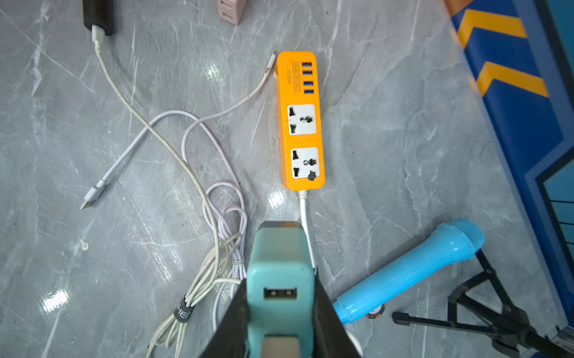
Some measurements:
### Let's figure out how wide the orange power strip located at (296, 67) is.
Best guess: 5.3 cm.

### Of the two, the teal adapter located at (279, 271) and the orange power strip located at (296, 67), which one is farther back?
My answer is the orange power strip.

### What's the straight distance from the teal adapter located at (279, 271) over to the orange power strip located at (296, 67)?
About 23.0 cm apart.

